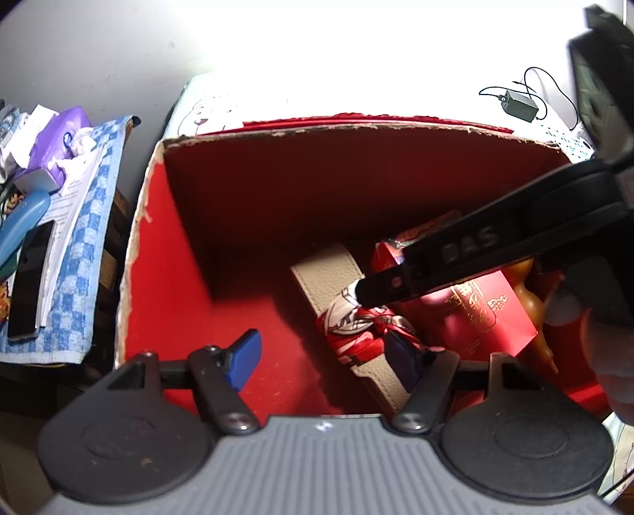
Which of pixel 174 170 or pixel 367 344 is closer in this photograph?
pixel 174 170

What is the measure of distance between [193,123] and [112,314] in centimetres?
35.0

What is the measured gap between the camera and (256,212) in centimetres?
21.0

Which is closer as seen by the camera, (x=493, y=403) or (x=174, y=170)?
(x=493, y=403)

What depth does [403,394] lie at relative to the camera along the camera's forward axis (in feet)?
0.571

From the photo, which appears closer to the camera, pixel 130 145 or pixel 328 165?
pixel 328 165

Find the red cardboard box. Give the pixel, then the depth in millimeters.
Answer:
[182, 254], 173 millimeters

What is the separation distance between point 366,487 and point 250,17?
0.574 m

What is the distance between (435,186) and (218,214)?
16.5 cm

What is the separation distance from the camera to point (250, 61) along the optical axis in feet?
1.439

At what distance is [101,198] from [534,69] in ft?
3.011

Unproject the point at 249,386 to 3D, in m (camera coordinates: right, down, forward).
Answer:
(-0.058, 0.093, 0.204)

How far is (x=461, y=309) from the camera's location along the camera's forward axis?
0.195 metres

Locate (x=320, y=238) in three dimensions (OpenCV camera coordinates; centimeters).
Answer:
(-0.5, -2.2, 25.5)

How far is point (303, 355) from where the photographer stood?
21.8 centimetres

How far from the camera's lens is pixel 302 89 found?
400 millimetres

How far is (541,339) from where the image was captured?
0.664 ft

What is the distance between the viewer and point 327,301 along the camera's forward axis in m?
0.210
